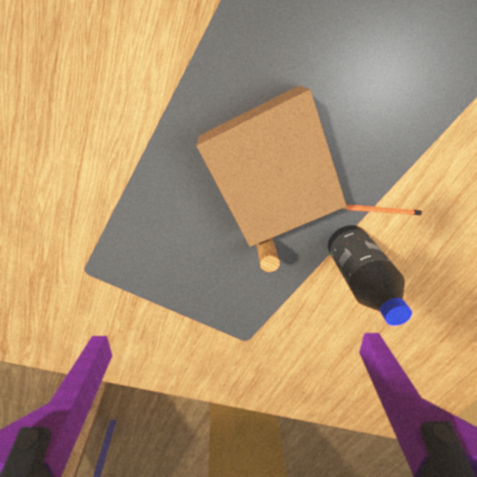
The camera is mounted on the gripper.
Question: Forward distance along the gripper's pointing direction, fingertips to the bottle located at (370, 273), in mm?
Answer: 230 millimetres.

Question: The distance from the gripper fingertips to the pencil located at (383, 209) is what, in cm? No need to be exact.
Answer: 41 centimetres.

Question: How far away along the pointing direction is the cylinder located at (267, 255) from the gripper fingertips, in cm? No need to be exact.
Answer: 27 centimetres.

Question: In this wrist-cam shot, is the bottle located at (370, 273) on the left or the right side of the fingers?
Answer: Right.

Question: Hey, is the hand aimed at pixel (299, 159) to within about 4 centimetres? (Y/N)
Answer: N.

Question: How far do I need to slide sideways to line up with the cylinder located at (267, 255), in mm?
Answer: 43 millimetres to the right.

